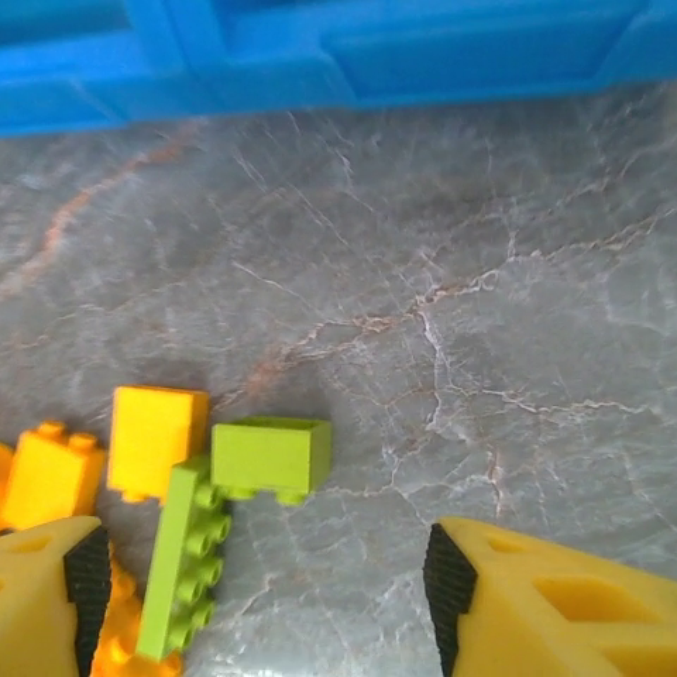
- If a tracker's offset is estimated x minus true x (rightward positive), and it put the estimate on the lime green brick at (185, 567) when the truth was the orange brick at (57, 468), is the offset negative or positive?
- positive
- Which side of centre, right or left, is the only one the orange brick at (57, 468) is present in?
- left
- Bucketing x into two bins where bin 0 is the left half, which does the lime green brick at (185, 567) fall in, column 0 or column 1?
- column 0
